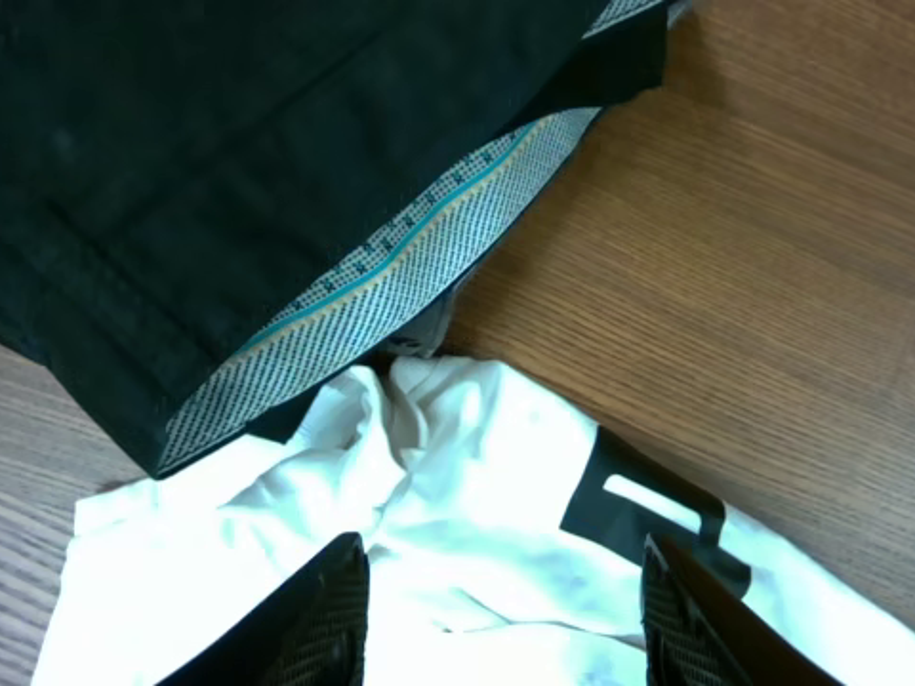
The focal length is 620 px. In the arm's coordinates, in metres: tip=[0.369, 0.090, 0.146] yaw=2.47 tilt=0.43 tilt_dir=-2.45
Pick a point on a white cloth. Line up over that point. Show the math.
White cloth: pixel (429, 464)
Where the gripper would land: (471, 415)
Offset right in the picture: about -0.016 m
Offset up in the picture: about -0.019 m
Picture right, in the arm's axes = (cos(yaw), sin(yaw)) = (cos(2.47), sin(2.47)) = (-0.783, 0.622)
Picture up, in the arm's axes = (-sin(yaw), cos(yaw)) = (-0.622, -0.783)
Move = offset right * picture right + offset up * picture up = -0.016 * (-0.783, 0.622) + (-0.019) * (-0.622, -0.783) = (0.024, 0.005) m
New position = tip + move = (0.369, 0.090) + (0.024, 0.005) = (0.393, 0.095) m
Distance to move = sqrt(0.024^2 + 0.005^2) = 0.025 m
Lined up before the move (within 0.02 m)? 0.025 >= 0.02, so no
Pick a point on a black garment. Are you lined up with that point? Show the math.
Black garment: pixel (162, 149)
Where the gripper would land: (471, 415)
Offset right in the picture: about -0.072 m
Offset up in the picture: about 0.074 m
Picture right, in the arm's axes = (cos(yaw), sin(yaw)) = (cos(2.47), sin(2.47)) = (-0.783, 0.622)
Picture up, in the arm's axes = (-sin(yaw), cos(yaw)) = (-0.622, -0.783)
Move = offset right * picture right + offset up * picture up = -0.072 * (-0.783, 0.622) + 0.074 * (-0.622, -0.783) = (0.010, -0.103) m
New position = tip + move = (0.369, 0.090) + (0.010, -0.103) = (0.379, -0.013) m
Distance to move = sqrt(0.010^2 + (-0.103)^2) = 0.103 m
Lined up (within 0.02 m)? 0.103 >= 0.02, so no
